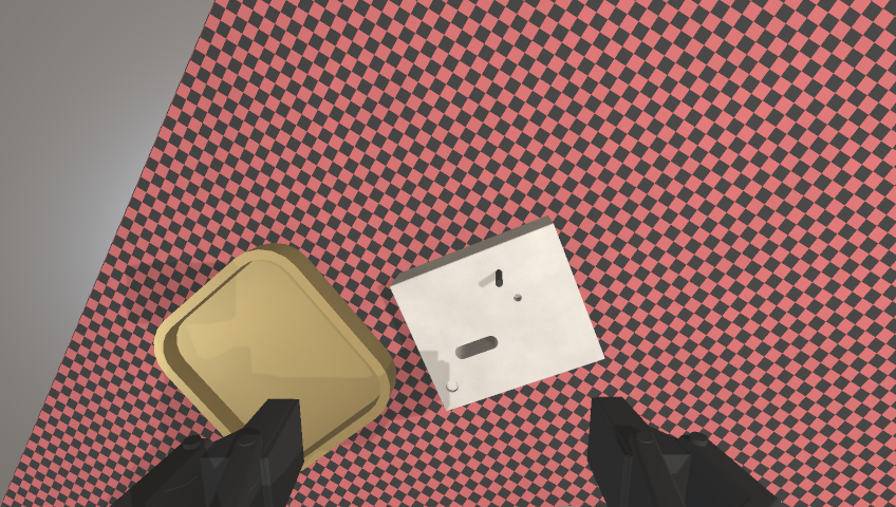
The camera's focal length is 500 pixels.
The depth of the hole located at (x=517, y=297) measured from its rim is 0.01 m.
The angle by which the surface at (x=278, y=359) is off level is 0°.
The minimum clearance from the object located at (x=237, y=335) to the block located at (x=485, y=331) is 0.03 m.
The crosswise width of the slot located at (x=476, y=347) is 0.01 m.
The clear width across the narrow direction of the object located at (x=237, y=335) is 0.13 m.
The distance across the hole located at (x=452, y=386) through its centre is 0.01 m.
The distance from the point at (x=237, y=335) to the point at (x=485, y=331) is 0.21 m.
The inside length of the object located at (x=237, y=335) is 0.15 m.
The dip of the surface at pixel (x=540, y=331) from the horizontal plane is 0°.
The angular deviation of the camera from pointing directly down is 14°.
